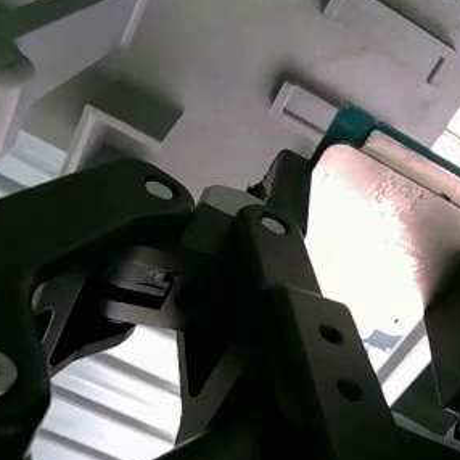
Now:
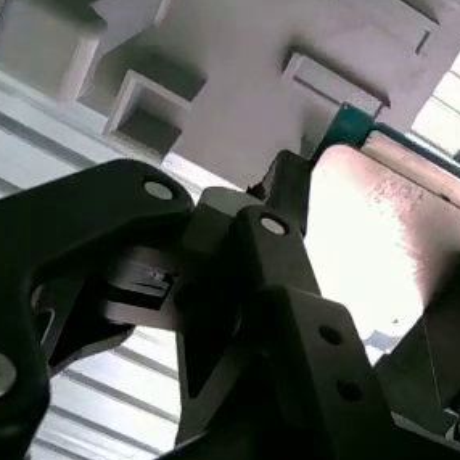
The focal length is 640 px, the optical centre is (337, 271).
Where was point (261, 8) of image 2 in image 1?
[245, 30]
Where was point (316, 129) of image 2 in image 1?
hidden
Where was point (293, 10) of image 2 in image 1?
[283, 32]
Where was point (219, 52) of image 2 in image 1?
[197, 80]
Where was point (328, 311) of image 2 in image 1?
on the gripper
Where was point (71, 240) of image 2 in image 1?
on the gripper
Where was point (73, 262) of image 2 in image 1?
on the gripper
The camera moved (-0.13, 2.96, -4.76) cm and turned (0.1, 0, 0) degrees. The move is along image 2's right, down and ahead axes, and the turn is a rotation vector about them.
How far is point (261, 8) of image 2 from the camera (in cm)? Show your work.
In image 1: (245, 30)
Lens distortion: small
With the camera's turn undone = (245, 30) rotated by (-0.1, 0, 0) degrees = (245, 31)
Disparity in y = 31 − 8 = 23 px
Pixels from centre = 31 − 271 = -240 px
Depth = (focal length × move down − pixels from centre × move ahead) ÷ disparity = (640 × 2.96 − (-240) × (-4.76)) ÷ 23 = (1894.4 − 1142.4) ÷ 23 = 752 ÷ 23 = 32.7 cm
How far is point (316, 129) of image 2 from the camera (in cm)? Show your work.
In image 1: hidden, so can't triangulate
Depth ≈ 35.5 cm
